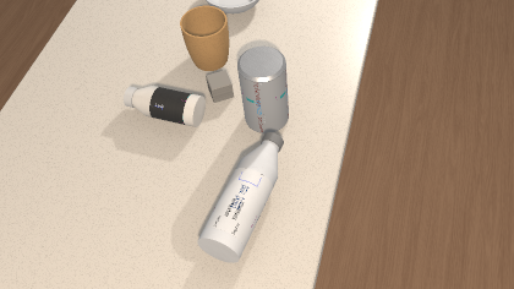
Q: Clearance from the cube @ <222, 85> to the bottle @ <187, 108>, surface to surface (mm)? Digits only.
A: 15
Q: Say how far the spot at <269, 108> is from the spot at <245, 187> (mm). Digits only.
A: 128
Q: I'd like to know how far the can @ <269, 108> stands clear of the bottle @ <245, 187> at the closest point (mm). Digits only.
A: 22
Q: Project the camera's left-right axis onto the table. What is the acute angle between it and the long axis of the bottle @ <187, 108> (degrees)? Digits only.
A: 18
